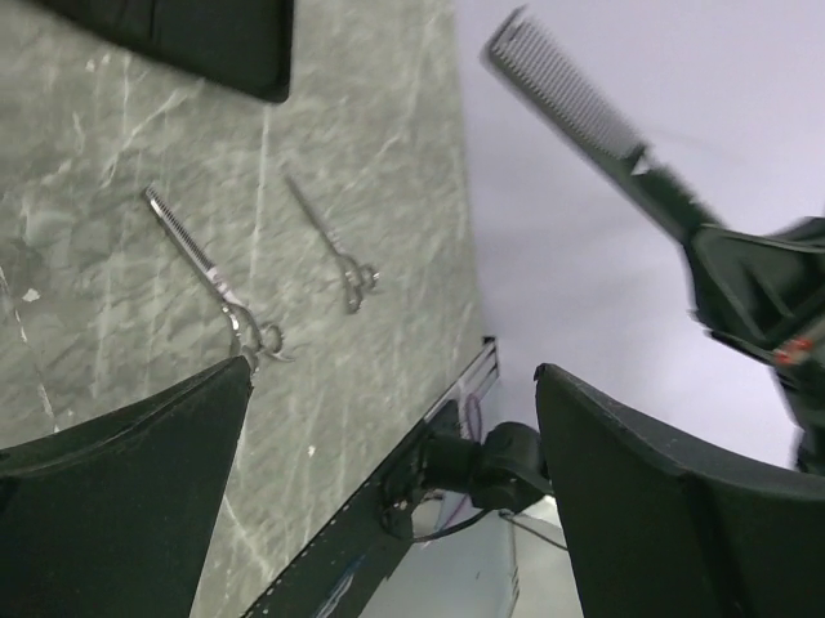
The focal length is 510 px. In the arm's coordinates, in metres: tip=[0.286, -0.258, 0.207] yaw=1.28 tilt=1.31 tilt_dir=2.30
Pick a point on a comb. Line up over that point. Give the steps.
Comb: at (525, 57)
Where the gripper would land: (36, 360)
Gap right in the picture ≈ 0.088 m
Gap up in the picture ≈ 0.142 m
Picture right, in the arm's axes = (cos(yaw), sin(yaw)) = (cos(1.28), sin(1.28)) = (0.287, 0.958)
Picture up, in the arm's axes = (-sin(yaw), cos(yaw)) = (-0.958, 0.287)
Move = gap right × picture right + gap up × picture up = 0.088 × (0.287, 0.958) + 0.142 × (-0.958, 0.287) = (-0.111, 0.125) m
Goal = tip + move = (0.286, -0.258) + (-0.111, 0.125) = (0.175, -0.133) m
Distance to move = √((-0.111)² + 0.125²) = 0.167 m
Lined up already (within 0.02 m)? 0.167 ≥ 0.02, so no
